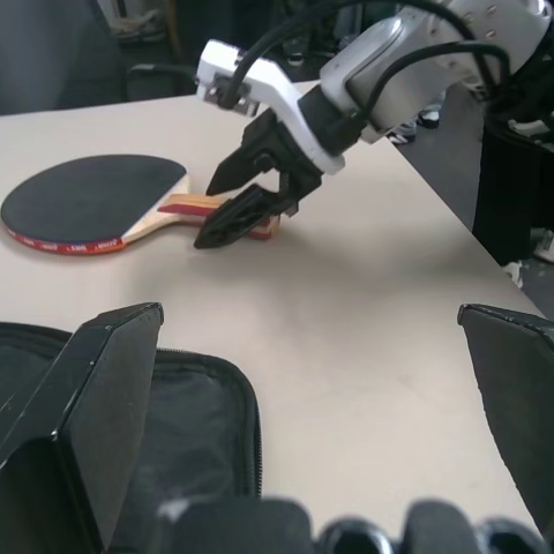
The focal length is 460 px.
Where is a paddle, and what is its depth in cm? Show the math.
Location: (91, 200)
Opposite edges: (3, 222), (189, 187)
Size in pixels = sqrt((189 - 3)^2 + (222 - 187)^2) = 189 px
True size: about 16.0 cm
Distance from the camera = focal length * true size / size in pixels = 460 * 16.0 / 189 = 38.9 cm
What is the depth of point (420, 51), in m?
0.25
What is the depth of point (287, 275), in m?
0.34
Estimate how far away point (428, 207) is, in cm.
40.0
